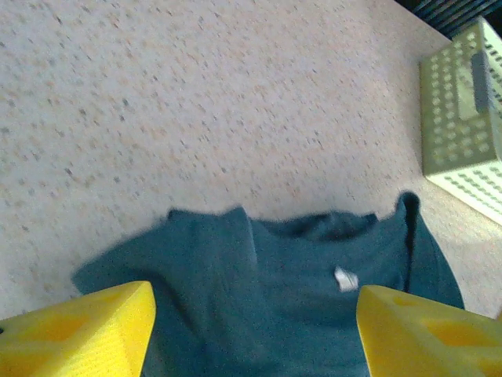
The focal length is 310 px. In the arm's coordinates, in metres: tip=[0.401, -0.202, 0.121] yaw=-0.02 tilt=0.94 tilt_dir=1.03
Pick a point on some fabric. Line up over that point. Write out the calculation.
Fabric: at (253, 304)
Where the gripper would land: (153, 292)
Offset right in the picture: about 0.023 m
Offset up in the picture: about -0.004 m
Picture right, in the arm's axes = (cos(yaw), sin(yaw)) = (cos(-0.02), sin(-0.02)) = (1.000, -0.020)
Picture up, in the arm's axes = (-sin(yaw), cos(yaw)) = (0.020, 1.000)
Move = offset right * picture right + offset up * picture up = 0.023 * (1.000, -0.020) + (-0.004) * (0.020, 1.000) = (0.023, -0.004) m
Goal = tip + move = (0.401, -0.202) + (0.023, -0.004) = (0.424, -0.206) m
Distance to move = sqrt(0.023^2 + (-0.004)^2) = 0.023 m
Lined up before the move (within 0.02 m)? 0.023 >= 0.02, so no
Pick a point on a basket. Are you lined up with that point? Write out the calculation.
Basket: at (460, 78)
Where the gripper would land: (153, 292)
Offset right in the picture: about 0.329 m
Offset up in the picture: about 0.246 m
Picture right, in the arm's axes = (cos(yaw), sin(yaw)) = (cos(-0.02), sin(-0.02)) = (1.000, -0.020)
Picture up, in the arm's axes = (-sin(yaw), cos(yaw)) = (0.020, 1.000)
Move = offset right * picture right + offset up * picture up = 0.329 * (1.000, -0.020) + 0.246 * (0.020, 1.000) = (0.334, 0.239) m
Goal = tip + move = (0.401, -0.202) + (0.334, 0.239) = (0.735, 0.037) m
Distance to move = sqrt(0.334^2 + 0.239^2) = 0.411 m
Lined up (within 0.02 m)? 0.411 >= 0.02, so no
